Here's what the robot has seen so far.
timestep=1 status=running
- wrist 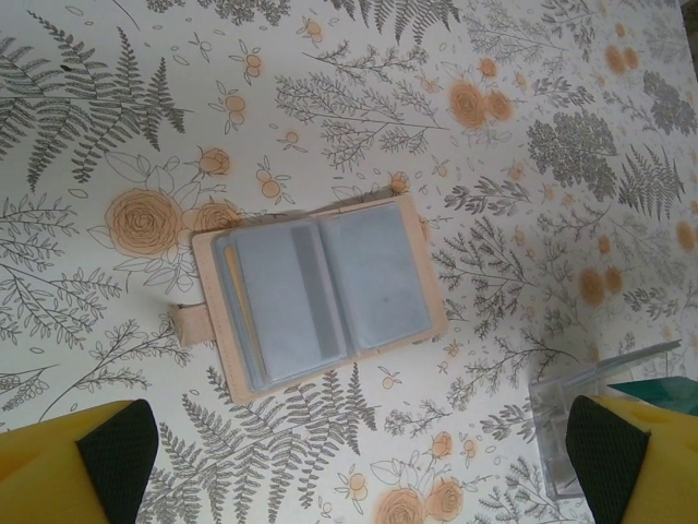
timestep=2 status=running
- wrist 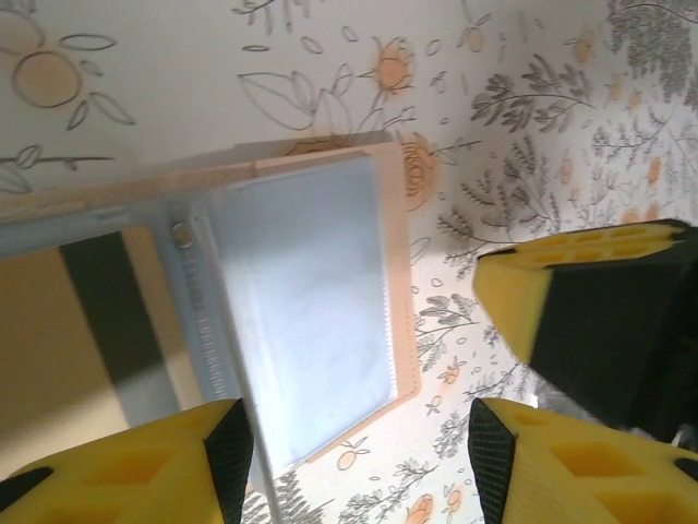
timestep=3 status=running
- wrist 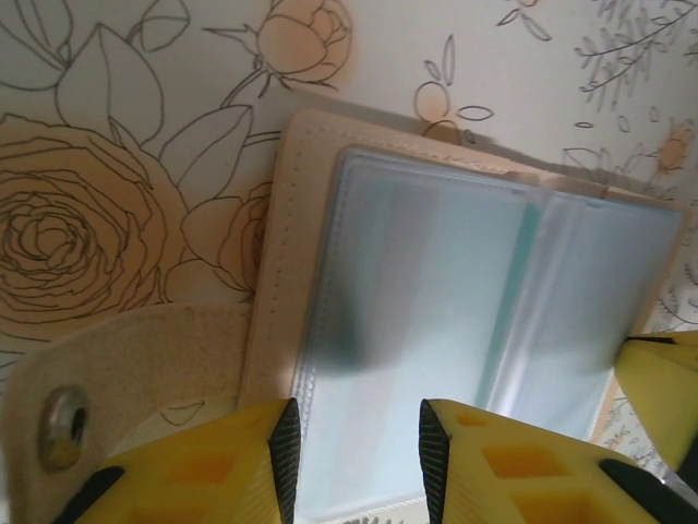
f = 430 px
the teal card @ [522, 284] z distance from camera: 4.8 in
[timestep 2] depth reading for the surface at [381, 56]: 5.8 in
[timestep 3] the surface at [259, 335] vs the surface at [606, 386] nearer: the surface at [259, 335]
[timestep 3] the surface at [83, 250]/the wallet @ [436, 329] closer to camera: the surface at [83, 250]
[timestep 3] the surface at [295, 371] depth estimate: 3.9 in
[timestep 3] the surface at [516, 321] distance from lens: 5.0 in
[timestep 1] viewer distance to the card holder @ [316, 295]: 10.8 in
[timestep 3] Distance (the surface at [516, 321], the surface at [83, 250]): 4.4 in
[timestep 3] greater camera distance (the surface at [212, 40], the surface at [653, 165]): the surface at [653, 165]
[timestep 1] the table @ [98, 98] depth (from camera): 9.6 in
